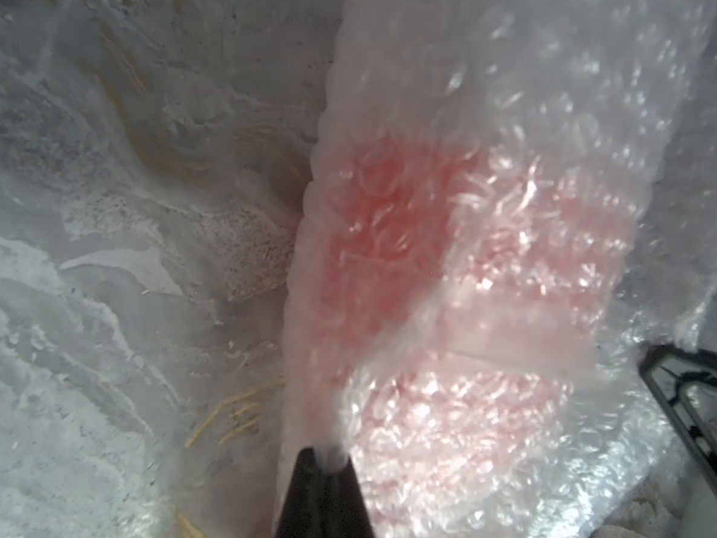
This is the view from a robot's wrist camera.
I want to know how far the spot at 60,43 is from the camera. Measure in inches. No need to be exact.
4 inches
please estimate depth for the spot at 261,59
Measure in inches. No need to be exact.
6 inches
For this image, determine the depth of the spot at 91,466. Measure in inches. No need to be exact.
5 inches
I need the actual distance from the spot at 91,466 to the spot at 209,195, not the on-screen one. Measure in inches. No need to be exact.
4 inches
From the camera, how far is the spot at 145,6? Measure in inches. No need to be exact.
5 inches
